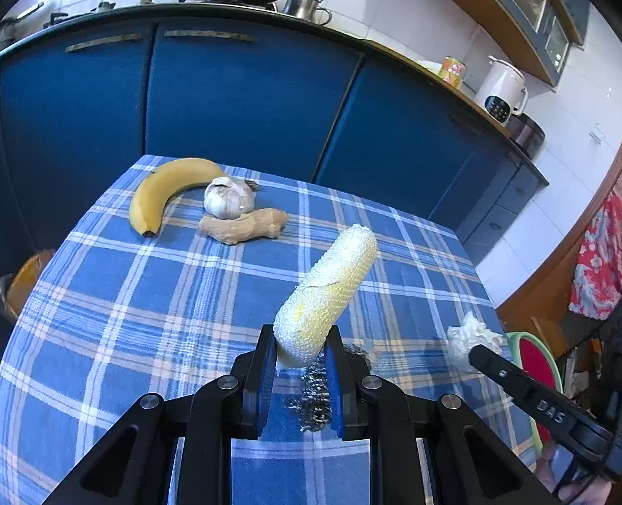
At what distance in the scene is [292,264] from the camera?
250 millimetres

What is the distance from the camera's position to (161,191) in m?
0.23

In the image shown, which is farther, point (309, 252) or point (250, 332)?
point (309, 252)

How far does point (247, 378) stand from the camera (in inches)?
3.07

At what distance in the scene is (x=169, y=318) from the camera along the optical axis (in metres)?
0.17

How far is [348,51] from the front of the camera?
0.38 metres

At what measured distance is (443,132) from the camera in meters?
0.58

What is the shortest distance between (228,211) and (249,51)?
317 mm

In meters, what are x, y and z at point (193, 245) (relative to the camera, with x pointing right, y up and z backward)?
(-0.110, 0.008, -0.226)

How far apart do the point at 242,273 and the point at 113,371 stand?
0.14m

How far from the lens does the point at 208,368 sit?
0.508 feet

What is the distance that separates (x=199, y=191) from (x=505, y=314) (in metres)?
1.58

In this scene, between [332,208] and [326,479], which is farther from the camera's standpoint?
[332,208]

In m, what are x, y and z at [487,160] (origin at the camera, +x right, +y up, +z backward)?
(0.603, 0.323, -0.699)

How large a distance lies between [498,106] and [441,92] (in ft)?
1.53

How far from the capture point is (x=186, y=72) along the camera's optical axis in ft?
1.07

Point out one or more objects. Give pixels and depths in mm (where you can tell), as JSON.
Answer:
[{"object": "banana", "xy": [161, 190], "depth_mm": 231}, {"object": "pale yellow corn cob", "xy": [325, 291], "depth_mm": 108}, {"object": "blue checked tablecloth", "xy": [140, 314], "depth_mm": 162}, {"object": "orange bin", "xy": [24, 285]}]

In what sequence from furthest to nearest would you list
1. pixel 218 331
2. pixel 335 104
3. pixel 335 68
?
pixel 335 104, pixel 335 68, pixel 218 331
